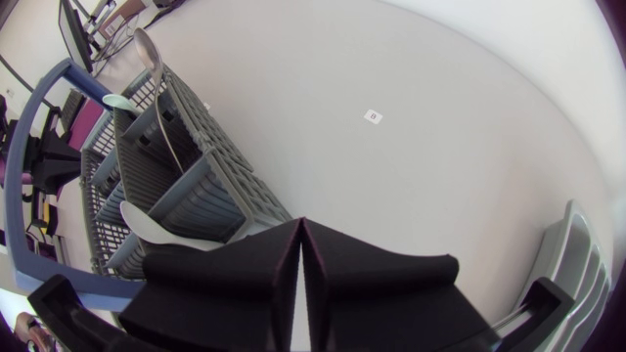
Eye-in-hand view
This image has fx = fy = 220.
Input: Does the camera see pixel x=292, y=20 from a shorter distance than the tabletop at x=460, y=156? Write 1 for yes and 0 for no.
Output: 0
Input: What depth does the camera see pixel x=429, y=127 at?
Output: ~223 mm
Input: Where along the depth axis is pixel x=300, y=160, counting from the camera?
Output: ~237 mm
Input: Let me know the depth of pixel x=459, y=221.
Output: ~180 mm
